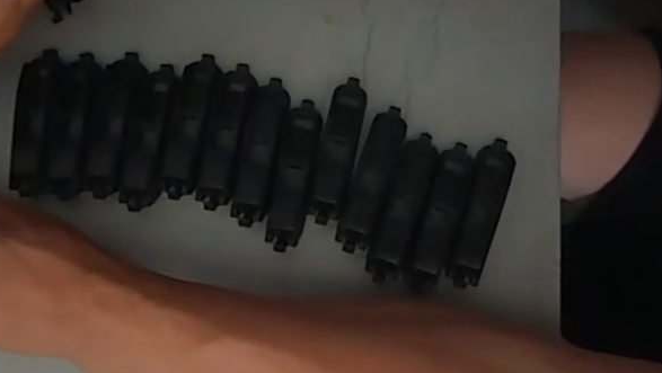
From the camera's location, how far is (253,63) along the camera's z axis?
33.2 cm

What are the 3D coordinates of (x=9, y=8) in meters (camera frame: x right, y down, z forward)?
(-0.129, -0.072, 0.258)

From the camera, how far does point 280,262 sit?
1.007 ft

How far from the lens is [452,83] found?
1.106ft

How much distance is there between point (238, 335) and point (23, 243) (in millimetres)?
92

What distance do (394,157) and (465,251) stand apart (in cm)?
5.7

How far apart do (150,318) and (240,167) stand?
3.44 inches

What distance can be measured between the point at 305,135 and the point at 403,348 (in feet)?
0.38

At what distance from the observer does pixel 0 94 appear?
0.33m

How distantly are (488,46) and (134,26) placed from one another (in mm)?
190

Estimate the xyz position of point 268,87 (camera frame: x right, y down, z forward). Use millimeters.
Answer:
(-32, -51, 329)

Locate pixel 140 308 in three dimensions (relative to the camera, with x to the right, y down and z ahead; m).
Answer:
(-0.074, 0.047, 0.254)

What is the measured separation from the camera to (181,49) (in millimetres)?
333

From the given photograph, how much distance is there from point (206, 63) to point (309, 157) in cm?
7.4

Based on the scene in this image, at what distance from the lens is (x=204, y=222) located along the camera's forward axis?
31.5 cm

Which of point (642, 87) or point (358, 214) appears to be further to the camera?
point (642, 87)

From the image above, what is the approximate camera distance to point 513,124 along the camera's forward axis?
330 mm

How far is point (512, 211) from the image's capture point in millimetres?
321

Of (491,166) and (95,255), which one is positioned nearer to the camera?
(95,255)

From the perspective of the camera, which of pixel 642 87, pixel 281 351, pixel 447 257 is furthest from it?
pixel 642 87

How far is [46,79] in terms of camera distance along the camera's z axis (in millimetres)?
329

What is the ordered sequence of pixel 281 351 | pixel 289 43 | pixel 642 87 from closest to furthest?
pixel 281 351 → pixel 289 43 → pixel 642 87

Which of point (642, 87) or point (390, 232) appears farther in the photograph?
point (642, 87)
